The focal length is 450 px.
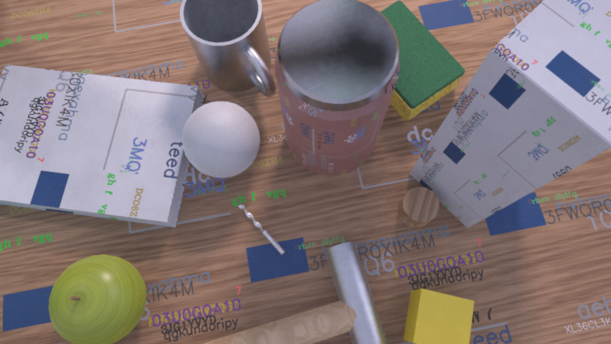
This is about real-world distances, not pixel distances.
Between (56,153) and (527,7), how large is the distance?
0.482m

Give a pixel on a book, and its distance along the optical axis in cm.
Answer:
[94, 144], 40.6 cm

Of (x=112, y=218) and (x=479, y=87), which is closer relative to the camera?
(x=479, y=87)

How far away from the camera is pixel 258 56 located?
0.376 meters

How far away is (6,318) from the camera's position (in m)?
0.387

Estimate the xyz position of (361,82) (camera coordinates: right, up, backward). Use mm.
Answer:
(35, 56, -281)

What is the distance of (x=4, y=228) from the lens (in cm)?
41.0

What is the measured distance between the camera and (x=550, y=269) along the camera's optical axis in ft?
1.274

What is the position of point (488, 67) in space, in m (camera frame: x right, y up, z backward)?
(0.094, 0.054, -0.231)

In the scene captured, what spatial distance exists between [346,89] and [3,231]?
34.3 cm

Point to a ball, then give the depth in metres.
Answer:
[221,139], 0.363 metres

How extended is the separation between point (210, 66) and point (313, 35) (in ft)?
0.484

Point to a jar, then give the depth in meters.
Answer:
(335,82), 0.281 meters

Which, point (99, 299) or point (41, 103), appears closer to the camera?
point (99, 299)

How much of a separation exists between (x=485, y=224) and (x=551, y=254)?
60 mm

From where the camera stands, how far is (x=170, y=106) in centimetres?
41.6

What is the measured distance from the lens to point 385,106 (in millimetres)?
315

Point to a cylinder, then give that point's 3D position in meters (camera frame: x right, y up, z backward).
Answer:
(418,207), at (0.095, -0.030, -0.381)

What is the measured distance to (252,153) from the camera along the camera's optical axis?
0.384 m

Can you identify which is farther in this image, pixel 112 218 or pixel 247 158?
pixel 112 218

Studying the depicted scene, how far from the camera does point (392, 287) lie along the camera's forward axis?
0.387 metres
